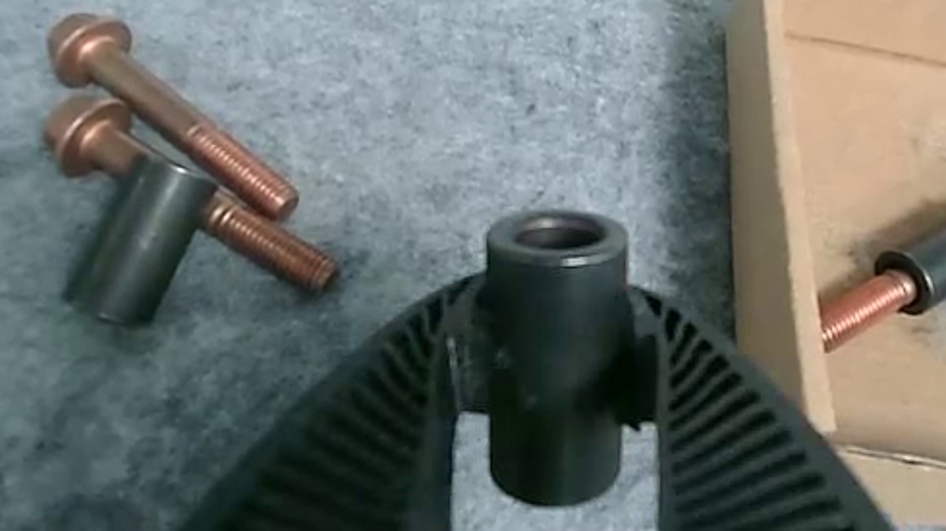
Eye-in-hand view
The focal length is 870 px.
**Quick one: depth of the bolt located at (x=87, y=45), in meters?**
0.212m from the camera.

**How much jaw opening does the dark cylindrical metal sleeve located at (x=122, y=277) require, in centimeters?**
I'd estimate 1.7cm.

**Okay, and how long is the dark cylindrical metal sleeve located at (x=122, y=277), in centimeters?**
I'd say 3.3cm.

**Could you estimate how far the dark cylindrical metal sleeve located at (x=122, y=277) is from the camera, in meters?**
Approximately 0.177m.

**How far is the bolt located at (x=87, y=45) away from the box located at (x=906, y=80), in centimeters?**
Around 23.1cm, point to point.

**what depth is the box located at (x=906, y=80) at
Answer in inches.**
I'd say 11.0in.

